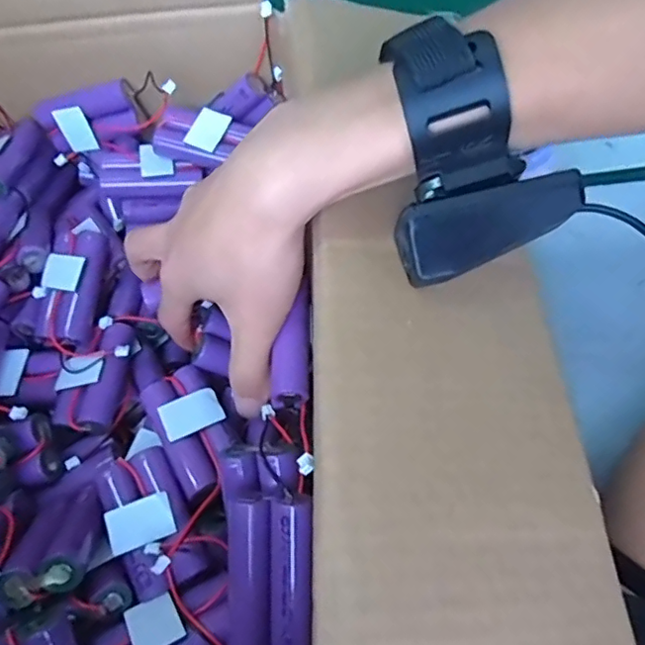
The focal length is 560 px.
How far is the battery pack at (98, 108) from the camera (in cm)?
38.4
